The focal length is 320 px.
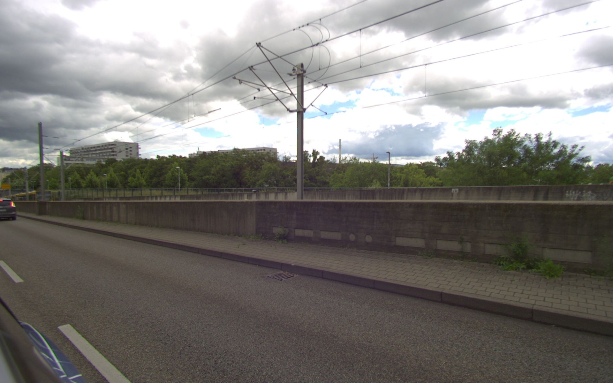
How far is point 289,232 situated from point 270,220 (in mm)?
745

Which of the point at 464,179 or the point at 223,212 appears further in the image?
the point at 464,179

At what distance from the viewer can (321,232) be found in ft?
24.8

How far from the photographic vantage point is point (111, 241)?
11.0 m

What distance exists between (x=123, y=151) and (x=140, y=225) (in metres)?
16.5

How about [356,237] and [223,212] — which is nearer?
[356,237]

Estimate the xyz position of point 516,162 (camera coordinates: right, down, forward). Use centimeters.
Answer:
(1510, -189, 2245)

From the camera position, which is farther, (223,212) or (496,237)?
(223,212)

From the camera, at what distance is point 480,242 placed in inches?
215

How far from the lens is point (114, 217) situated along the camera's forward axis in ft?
51.7

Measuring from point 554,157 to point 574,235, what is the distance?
66.4 ft

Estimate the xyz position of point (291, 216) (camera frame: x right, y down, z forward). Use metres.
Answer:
(-0.27, 0.65, 8.18)

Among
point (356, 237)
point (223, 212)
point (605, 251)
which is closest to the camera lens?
point (605, 251)

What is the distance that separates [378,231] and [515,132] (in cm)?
2101

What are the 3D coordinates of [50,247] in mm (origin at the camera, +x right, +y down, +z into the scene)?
(-7950, 1743, 10072)

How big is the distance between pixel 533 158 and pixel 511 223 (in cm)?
2112

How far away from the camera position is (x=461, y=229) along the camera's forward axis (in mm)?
5679

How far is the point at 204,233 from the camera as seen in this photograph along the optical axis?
10618mm

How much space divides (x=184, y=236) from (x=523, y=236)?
8962 mm

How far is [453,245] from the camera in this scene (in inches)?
227

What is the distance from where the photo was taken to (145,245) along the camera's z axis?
9.92 meters

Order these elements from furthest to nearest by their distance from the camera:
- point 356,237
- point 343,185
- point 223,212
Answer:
point 343,185 > point 223,212 > point 356,237

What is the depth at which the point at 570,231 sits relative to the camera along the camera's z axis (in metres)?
4.75
